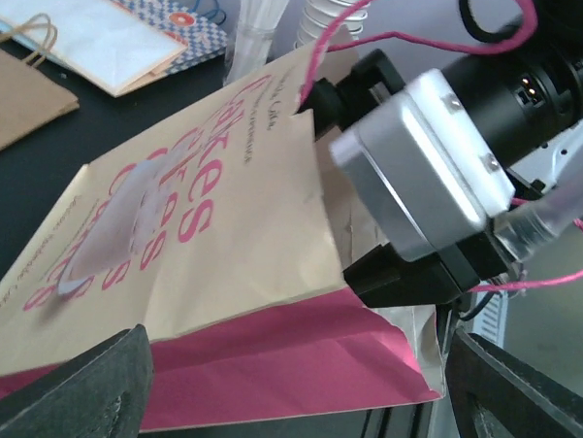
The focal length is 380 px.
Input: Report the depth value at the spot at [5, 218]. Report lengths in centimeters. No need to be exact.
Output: About 39 cm.
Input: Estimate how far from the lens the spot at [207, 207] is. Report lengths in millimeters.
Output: About 159 mm.
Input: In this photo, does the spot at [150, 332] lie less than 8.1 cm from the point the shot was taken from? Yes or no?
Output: No.
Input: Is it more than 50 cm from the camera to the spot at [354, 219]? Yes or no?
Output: No.
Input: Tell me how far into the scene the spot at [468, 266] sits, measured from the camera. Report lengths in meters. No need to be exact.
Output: About 0.16 m.
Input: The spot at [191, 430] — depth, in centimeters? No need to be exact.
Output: About 31 cm.
